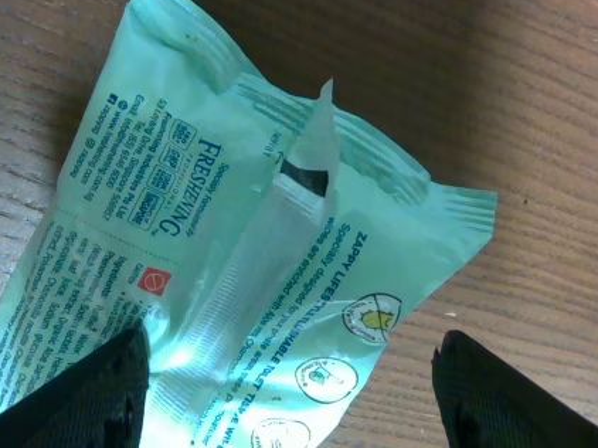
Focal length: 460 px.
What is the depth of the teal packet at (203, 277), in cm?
8.9
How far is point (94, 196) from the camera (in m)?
0.086
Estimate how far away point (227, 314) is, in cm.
8.9
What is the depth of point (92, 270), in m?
0.088
